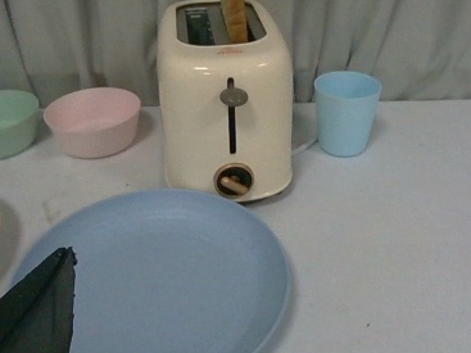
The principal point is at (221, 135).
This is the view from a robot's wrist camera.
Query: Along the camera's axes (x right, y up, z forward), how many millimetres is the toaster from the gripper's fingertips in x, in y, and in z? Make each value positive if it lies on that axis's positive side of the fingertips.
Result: (-4, 61, 349)
